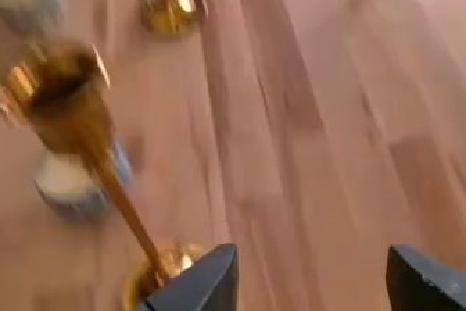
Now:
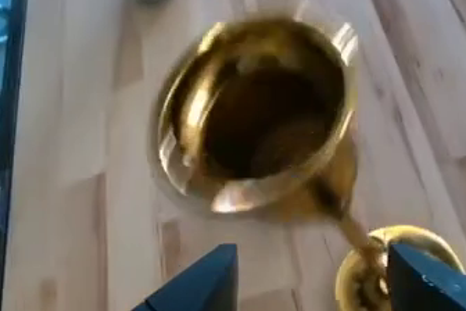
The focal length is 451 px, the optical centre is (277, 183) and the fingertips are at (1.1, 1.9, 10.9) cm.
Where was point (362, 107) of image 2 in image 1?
[180, 152]
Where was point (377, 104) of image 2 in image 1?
[194, 154]
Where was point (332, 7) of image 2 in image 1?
[176, 76]
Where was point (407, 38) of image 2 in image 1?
[225, 109]
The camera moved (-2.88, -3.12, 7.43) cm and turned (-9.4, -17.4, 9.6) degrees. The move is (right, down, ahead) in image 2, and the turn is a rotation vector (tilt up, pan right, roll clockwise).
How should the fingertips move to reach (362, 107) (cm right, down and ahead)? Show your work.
Match in image 1: (180, 152)
Lens distortion: small
Without the rotation = (180, 152) rotated by (9.4, 17.4, -9.6) degrees = (307, 83)
Shift in x = 307 - 362 = -55 px
Pixels from centre = 307 - 277 = 30 px
Depth = (focal length * move right - pixels from centre * move ahead) / shift = (451 * (-2.88) - 30 * 7.43) / (-55) = (-1298.88 - 222.9) / (-55) = -1521.78 / (-55) = 27.7 cm
Right of the camera = (x - centre x) * depth / focal length = (362 - 277) * 27.7 / 451 = 5.2 cm
Down from the camera = (y - centre y) * depth / focal length = (107 - 183) * 27.7 / 451 = -4.7 cm
Offset = (right, down, depth) - fingertips = (5.2, -4.7, 27.7) - (1.1, 1.9, 10.9) = (4.1, -6.6, 16.8) cm
Between the fingers? no
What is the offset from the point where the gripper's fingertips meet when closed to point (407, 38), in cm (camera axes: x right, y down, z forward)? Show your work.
Match in image 1: (225, 109)
Lens distortion: small
Without the rotation = (225, 109) rotated by (9.4, 17.4, -9.6) degrees = (345, 28)
Shift in x = 345 - 407 = -62 px
Pixels from centre = 345 - 277 = 68 px
Depth = (focal length * move right - pixels from centre * move ahead) / shift = (451 * (-2.88) - 68 * 7.43) / (-62) = (-1298.88 - 505.24) / (-62) = -1804.12 / (-62) = 29.1 cm
Right of the camera = (x - centre x) * depth / focal length = (407 - 277) * 29.1 / 451 = 8.4 cm
Down from the camera = (y - centre y) * depth / focal length = (38 - 183) * 29.1 / 451 = -9.4 cm
Offset = (right, down, depth) - fingertips = (8.4, -9.4, 29.1) - (1.1, 1.9, 10.9) = (7.3, -11.3, 18.2) cm
Between the fingers? no
